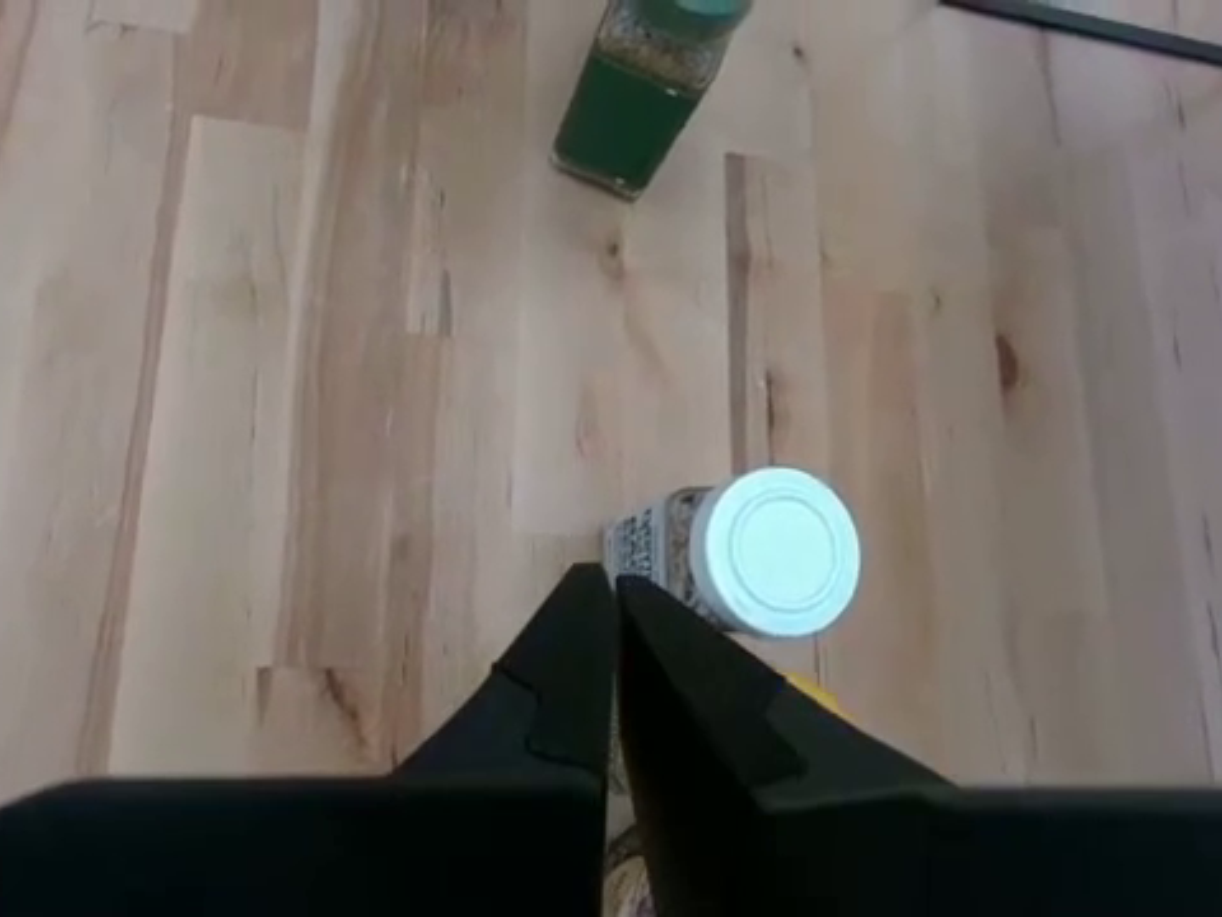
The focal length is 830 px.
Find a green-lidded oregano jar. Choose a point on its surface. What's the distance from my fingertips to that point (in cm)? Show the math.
Where the fingertips would meet: pixel (614, 607), depth ≈ 10.9 cm
Green-lidded oregano jar: pixel (665, 36), depth ≈ 26.1 cm
Forward = object depth − fingertip depth = 26.1 − 10.9 = 15.2 cm
Right of the fingertips ≈ 3.1 cm
Down from the fingertips ≈ -15.5 cm
Total distance = √(forward² + right² + down²) = √(15.2² + 3.1² + (-15.5)²) = 21.9 cm
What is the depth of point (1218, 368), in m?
0.397
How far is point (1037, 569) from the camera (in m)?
0.355
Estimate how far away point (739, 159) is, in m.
0.367
